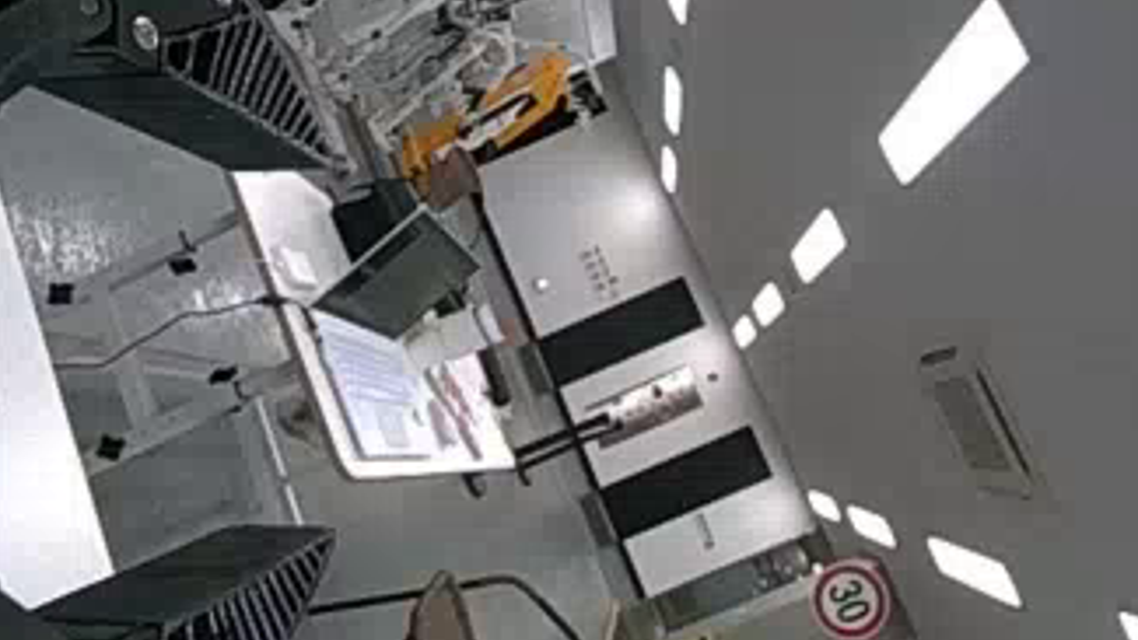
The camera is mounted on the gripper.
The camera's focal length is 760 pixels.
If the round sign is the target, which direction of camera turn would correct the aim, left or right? right
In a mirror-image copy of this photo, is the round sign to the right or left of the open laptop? left
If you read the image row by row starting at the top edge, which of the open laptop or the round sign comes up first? the open laptop
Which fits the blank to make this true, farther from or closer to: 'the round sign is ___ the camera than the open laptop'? farther from
